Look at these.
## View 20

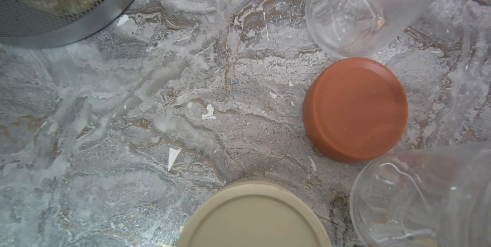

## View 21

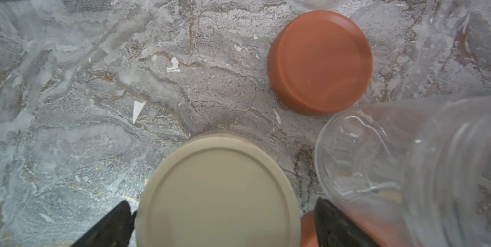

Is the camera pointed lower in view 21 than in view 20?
yes

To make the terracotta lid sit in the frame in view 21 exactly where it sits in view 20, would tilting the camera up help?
yes

